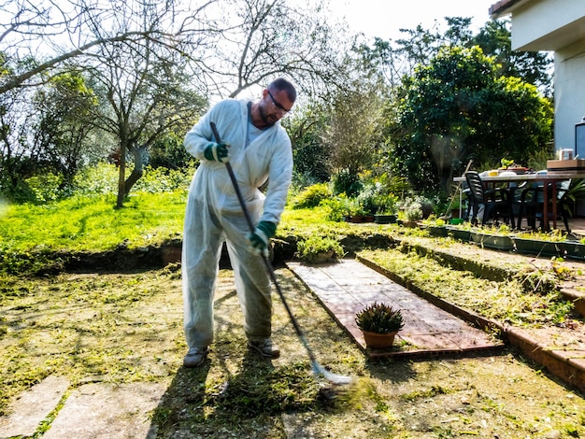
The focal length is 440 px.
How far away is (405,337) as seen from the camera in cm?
329

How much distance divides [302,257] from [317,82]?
99.8 inches

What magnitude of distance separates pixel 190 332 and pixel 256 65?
413 centimetres

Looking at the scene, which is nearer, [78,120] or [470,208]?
[470,208]

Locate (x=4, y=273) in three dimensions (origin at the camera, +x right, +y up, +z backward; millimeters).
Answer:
(-3538, -659, -5398)

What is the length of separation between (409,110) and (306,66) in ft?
18.7

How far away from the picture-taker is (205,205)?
10.0ft

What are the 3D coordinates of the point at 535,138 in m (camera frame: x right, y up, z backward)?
(5.99, 1.99, -10.82)

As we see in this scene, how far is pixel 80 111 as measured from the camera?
30.0 ft

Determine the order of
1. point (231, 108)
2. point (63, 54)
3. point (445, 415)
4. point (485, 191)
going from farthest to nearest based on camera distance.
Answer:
point (485, 191), point (63, 54), point (231, 108), point (445, 415)

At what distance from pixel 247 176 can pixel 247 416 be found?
4.96 ft

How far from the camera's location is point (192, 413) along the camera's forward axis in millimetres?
2334

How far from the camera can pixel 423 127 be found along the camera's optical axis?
11.2m

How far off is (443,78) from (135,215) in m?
8.14

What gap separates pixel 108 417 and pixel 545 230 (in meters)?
5.36

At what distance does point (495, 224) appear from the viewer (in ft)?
22.0

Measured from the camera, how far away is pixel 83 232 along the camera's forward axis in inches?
278

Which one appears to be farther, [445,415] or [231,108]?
[231,108]

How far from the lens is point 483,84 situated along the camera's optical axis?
36.3 feet

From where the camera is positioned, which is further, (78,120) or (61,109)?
(78,120)

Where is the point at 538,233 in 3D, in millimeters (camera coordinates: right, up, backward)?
(2938, -162, -5250)

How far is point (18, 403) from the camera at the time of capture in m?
2.44

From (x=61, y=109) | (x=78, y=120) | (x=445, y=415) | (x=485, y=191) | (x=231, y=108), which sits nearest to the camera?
(x=445, y=415)
